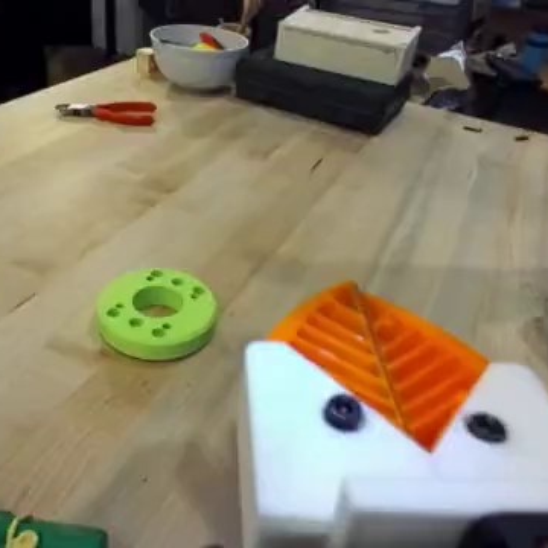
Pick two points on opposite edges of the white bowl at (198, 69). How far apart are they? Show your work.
True size ≈ 12.8 cm
Edges: (156, 57), (241, 57)
Size in pixels = 241 - 156 = 85 px
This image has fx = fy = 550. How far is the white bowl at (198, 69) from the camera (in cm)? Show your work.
Depth = focal length · true size / size in pixels = 550 · 12.8 / 85 = 82.8 cm
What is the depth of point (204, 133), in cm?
73.6
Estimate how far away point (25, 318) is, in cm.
41.4
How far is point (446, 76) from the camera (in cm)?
99.8
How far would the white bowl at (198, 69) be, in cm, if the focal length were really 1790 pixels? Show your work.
Depth = focal length · true size / size in pixels = 1790 · 12.8 / 85 = 269.6 cm
